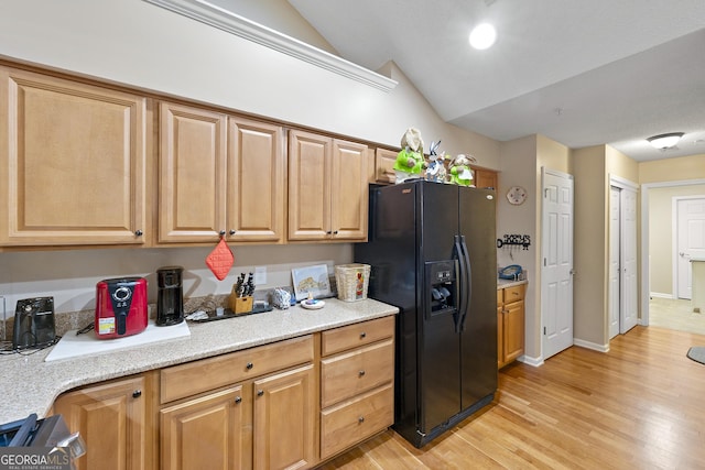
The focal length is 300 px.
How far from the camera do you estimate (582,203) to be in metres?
3.69

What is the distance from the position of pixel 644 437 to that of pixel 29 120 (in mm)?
3955

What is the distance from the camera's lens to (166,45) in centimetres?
152

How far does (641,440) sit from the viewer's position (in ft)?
6.61

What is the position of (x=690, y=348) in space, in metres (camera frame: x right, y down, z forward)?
(4.05, 1.36, 3.55)

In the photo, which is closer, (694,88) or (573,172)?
(694,88)

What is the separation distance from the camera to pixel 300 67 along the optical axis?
197cm

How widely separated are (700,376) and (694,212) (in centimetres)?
446

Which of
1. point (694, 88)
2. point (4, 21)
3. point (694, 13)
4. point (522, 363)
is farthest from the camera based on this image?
point (522, 363)

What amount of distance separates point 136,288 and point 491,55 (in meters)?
2.70

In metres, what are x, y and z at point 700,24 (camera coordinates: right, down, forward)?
(1.85, -1.12, 1.58)

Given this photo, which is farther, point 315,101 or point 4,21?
point 315,101

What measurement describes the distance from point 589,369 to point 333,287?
2.88 m

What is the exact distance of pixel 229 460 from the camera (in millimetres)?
1419

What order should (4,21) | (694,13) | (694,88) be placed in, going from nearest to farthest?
(4,21) → (694,13) → (694,88)

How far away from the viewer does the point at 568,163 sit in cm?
372

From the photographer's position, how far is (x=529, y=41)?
1973 mm

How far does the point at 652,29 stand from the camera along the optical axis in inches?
66.1

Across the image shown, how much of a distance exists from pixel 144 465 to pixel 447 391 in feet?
5.78

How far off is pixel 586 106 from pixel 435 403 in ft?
8.88

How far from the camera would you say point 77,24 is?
132 centimetres

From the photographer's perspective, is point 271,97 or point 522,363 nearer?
point 271,97

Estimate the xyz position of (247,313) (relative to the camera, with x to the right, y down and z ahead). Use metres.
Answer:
(-0.67, 0.50, 1.89)
